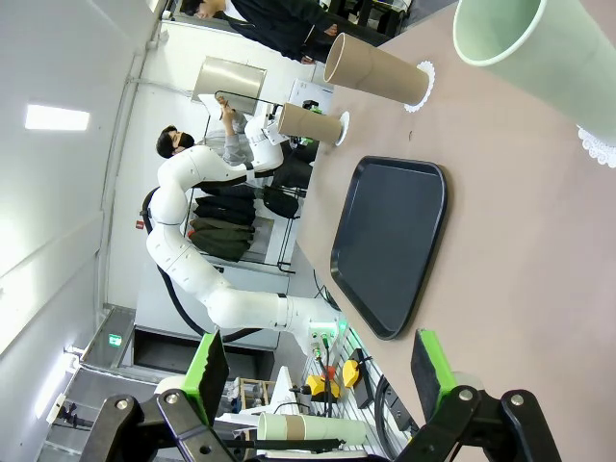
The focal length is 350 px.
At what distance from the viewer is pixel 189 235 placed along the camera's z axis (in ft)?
13.77

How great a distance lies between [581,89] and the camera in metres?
0.15

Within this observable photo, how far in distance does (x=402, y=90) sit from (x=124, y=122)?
156.04 inches

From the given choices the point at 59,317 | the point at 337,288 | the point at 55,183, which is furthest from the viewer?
the point at 59,317

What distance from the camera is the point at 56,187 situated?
8.130 feet

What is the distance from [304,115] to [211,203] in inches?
133.96

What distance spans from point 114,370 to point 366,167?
4069mm

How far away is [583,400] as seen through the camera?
191 mm

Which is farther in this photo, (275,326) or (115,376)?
(115,376)

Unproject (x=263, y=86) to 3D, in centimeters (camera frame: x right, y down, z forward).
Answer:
(-58.1, -190.6, 401.2)

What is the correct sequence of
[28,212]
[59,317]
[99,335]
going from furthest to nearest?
1. [99,335]
2. [59,317]
3. [28,212]

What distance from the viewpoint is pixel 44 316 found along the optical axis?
2600 millimetres

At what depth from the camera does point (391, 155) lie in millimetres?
606

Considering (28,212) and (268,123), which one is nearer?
(268,123)

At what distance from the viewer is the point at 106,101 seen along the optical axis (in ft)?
9.88

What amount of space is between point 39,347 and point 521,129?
12.255 feet

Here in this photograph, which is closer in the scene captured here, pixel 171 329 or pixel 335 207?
pixel 335 207

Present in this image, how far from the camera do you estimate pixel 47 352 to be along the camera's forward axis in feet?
8.69

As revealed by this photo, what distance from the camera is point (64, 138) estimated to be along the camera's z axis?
241.2cm

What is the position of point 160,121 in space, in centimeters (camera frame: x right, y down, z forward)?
(-180.8, -143.3, 379.2)

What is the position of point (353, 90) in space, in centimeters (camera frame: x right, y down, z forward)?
(11.4, -39.6, 86.5)

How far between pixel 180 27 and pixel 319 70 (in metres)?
1.85

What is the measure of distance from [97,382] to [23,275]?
60.35 inches
